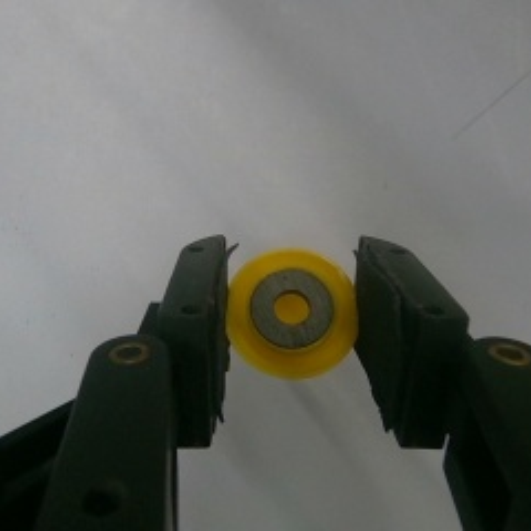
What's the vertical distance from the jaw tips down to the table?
Approx. 3.3 centimetres
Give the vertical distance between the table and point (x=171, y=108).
Approx. 0.0 centimetres
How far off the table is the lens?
Approx. 14.5 centimetres
